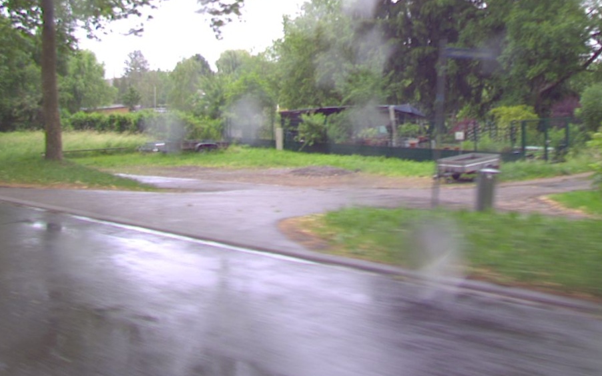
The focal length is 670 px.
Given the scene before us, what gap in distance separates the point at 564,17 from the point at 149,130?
30416 millimetres

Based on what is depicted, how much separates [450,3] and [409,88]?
6007 millimetres

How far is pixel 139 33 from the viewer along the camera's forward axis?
17912 millimetres

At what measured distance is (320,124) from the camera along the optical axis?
34624mm

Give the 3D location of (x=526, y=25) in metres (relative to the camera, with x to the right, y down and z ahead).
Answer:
(12.45, -8.70, 35.15)

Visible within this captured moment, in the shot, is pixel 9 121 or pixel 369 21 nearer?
pixel 369 21

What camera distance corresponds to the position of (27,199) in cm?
1264

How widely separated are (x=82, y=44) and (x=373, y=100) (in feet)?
48.6

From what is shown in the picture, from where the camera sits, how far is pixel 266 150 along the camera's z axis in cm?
3843

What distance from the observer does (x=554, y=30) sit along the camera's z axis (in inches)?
1293

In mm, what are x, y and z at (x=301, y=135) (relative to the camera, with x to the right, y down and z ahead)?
(41, -2772, 35742)

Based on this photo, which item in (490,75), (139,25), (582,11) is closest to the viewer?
(139,25)

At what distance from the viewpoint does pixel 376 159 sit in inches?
1185

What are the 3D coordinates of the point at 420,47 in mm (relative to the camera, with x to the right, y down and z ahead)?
(7587, -8668, 41180)

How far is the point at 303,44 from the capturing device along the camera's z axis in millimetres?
49435

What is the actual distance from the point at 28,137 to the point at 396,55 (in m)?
27.0

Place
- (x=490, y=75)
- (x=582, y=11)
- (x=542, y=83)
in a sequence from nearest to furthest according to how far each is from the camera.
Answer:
1. (x=582, y=11)
2. (x=542, y=83)
3. (x=490, y=75)

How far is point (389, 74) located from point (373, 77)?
8047 millimetres

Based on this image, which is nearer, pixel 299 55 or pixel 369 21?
pixel 369 21

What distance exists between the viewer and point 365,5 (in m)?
43.4

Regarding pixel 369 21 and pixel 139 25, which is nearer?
pixel 139 25

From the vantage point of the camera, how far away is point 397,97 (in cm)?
4332

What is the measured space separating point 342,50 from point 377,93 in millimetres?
13108
